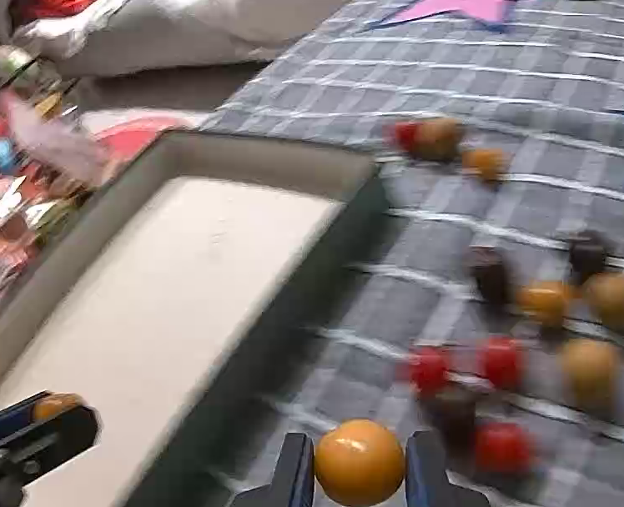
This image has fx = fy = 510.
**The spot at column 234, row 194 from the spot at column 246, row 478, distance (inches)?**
7.9 in or so.

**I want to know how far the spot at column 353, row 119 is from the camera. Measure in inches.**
14.6 in, roughly.

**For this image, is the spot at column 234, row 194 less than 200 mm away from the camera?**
no

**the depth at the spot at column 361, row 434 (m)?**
The depth is 0.111 m.

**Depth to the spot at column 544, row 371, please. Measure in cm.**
19.6 cm from the camera.

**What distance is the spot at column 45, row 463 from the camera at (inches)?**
It's roughly 6.1 in from the lens.

